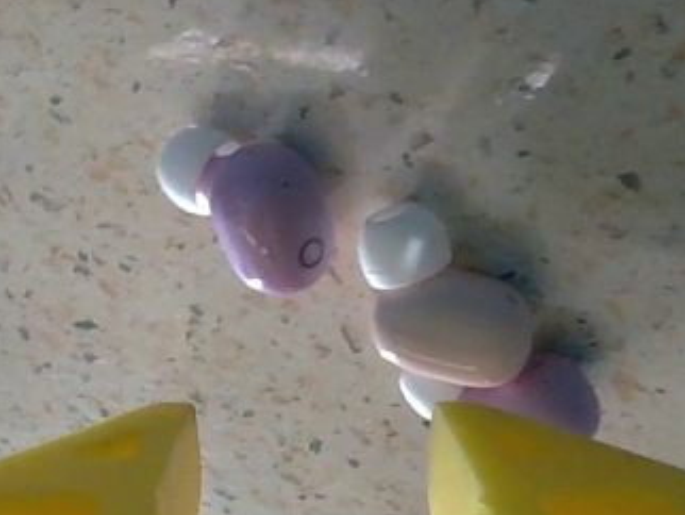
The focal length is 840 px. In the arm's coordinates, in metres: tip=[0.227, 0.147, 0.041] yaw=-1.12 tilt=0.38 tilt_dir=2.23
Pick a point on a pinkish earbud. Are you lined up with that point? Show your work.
Pinkish earbud: at (454, 328)
Spot straight below the gripper: (380, 299)
Error right in the image: about 0.011 m
Error up in the image: about -0.001 m
Image right, in the arm's axes = (cos(yaw), sin(yaw)) = (cos(-1.12), sin(-1.12)) = (0.436, -0.900)
Image up, in the arm's axes = (-sin(yaw), cos(yaw)) = (0.900, 0.436)
Move = error right * image right + error up * image up = 0.011 * (0.436, -0.900) + (-0.001) * (0.900, 0.436) = (0.004, -0.010) m
Target = tip + move = (0.227, 0.147) + (0.004, -0.010) = (0.231, 0.137) m
Distance to move = sqrt(0.004^2 + (-0.010)^2) = 0.011 m
Lined up (within 0.02 m)? 0.011 < 0.02, so yes
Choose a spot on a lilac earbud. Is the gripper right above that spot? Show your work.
Lilac earbud: at (271, 216)
Spot straight below the gripper: (380, 299)
Error right in the image: about -0.013 m
Error up in the image: about 0.014 m
Image right, in the arm's axes = (cos(yaw), sin(yaw)) = (cos(-1.12), sin(-1.12)) = (0.436, -0.900)
Image up, in the arm's axes = (-sin(yaw), cos(yaw)) = (0.900, 0.436)
Move = error right * image right + error up * image up = -0.013 * (0.436, -0.900) + 0.014 * (0.900, 0.436) = (0.007, 0.018) m
Target = tip + move = (0.227, 0.147) + (0.007, 0.018) = (0.234, 0.165) m
Distance to move = sqrt(0.007^2 + 0.018^2) = 0.019 m
Lined up (within 0.02 m)? 0.019 < 0.02, so yes
